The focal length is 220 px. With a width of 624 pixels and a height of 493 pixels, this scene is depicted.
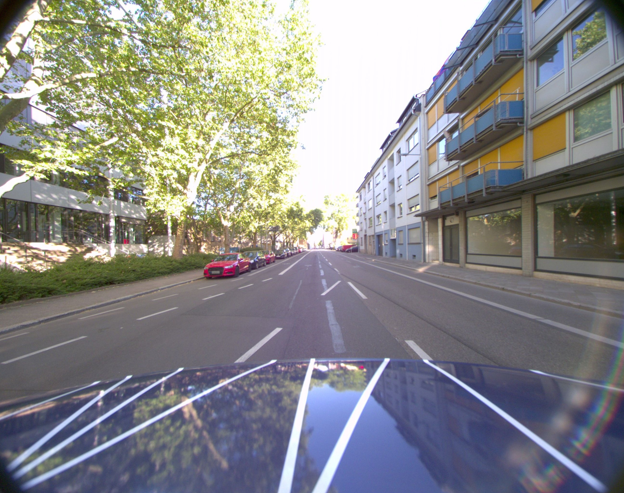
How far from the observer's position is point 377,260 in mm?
23737

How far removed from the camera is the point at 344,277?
38.5ft

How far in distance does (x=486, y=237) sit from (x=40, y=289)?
1976 centimetres

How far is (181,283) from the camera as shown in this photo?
11.5 m

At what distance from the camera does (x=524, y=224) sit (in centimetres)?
905

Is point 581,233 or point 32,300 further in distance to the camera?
point 581,233

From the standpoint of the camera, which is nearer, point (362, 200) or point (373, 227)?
point (373, 227)

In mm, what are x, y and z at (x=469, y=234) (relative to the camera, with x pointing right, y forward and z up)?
(9196, 12709, 717)

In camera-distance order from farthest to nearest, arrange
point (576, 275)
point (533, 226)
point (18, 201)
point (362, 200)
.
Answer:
point (362, 200) > point (18, 201) > point (533, 226) > point (576, 275)

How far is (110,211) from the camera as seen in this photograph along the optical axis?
23.3 meters

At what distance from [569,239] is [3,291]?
2444 cm

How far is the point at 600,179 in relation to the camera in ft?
21.4

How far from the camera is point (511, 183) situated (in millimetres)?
8981

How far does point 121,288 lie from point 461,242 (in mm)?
17737

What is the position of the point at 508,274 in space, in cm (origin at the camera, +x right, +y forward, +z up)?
(900, 998, -131)

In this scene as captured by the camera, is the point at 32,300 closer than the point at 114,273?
Yes

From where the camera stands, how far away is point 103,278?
916cm

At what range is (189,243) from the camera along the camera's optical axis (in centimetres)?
4187

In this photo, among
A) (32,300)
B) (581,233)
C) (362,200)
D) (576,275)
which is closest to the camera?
(32,300)

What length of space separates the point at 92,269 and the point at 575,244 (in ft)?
80.8

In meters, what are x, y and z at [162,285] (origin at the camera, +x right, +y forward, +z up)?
(-7.30, 10.80, -1.89)

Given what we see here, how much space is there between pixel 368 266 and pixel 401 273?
4.53 m

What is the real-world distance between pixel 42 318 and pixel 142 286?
4389 millimetres
